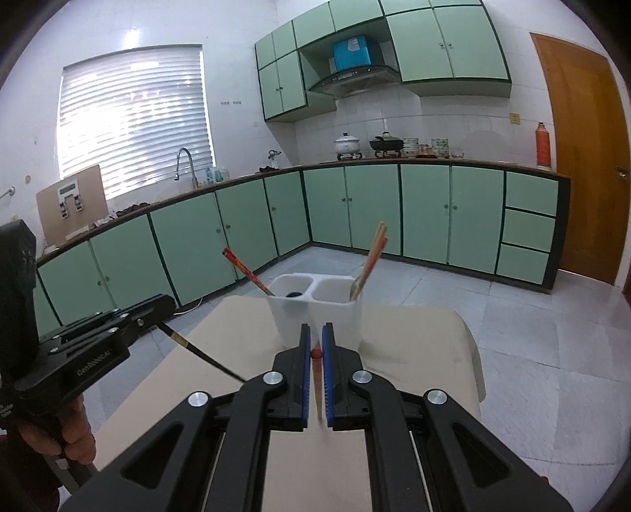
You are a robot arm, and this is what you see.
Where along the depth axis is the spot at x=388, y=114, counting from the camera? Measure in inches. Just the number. 72.0
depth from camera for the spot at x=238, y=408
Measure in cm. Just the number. 6.1
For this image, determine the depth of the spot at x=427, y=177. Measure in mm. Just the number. 1389
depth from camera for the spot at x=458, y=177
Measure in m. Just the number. 1.246
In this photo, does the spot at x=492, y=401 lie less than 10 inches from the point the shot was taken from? no
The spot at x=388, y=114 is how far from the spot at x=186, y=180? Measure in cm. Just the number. 191.9
